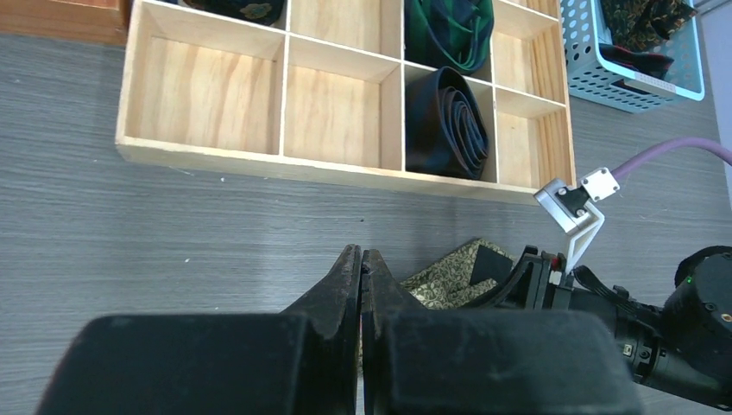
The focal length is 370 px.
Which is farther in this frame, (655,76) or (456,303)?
(655,76)

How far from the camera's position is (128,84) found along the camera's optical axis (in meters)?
0.256

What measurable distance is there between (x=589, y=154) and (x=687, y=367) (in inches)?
13.39

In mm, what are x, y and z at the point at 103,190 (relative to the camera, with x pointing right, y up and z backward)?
(-201, 15, -283)

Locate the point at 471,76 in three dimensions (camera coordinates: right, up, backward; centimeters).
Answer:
(11.5, 14.5, -40.3)

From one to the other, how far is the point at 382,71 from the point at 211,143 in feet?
0.568

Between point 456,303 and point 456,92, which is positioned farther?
point 456,303

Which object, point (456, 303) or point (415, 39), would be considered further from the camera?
point (456, 303)

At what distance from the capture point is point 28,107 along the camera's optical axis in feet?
0.895

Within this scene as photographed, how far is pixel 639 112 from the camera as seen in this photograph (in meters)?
0.554

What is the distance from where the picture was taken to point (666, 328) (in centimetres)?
23.4

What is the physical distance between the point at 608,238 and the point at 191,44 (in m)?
0.538

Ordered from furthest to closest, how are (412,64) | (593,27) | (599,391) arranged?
(593,27), (412,64), (599,391)

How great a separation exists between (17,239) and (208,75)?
186mm

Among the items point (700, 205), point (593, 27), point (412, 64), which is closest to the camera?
point (412, 64)

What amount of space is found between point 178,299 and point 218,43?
0.711 feet

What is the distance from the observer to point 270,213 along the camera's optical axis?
0.330 metres

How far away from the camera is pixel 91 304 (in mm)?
270

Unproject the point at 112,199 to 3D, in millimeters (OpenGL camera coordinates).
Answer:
(-195, 8, -285)

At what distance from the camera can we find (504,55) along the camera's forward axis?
0.467m

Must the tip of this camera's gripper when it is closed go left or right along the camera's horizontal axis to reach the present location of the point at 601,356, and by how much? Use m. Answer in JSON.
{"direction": "right", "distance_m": 0.023}

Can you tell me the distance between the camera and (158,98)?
305 millimetres

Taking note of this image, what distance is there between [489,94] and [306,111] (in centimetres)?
19.2

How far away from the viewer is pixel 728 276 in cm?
19.7

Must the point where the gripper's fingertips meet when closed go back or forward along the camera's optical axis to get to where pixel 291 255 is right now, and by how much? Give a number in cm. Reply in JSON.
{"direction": "forward", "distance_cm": 18.1}

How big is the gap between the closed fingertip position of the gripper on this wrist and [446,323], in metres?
0.116

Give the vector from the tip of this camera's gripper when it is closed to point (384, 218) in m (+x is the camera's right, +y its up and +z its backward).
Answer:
(0.021, 0.010, -0.222)
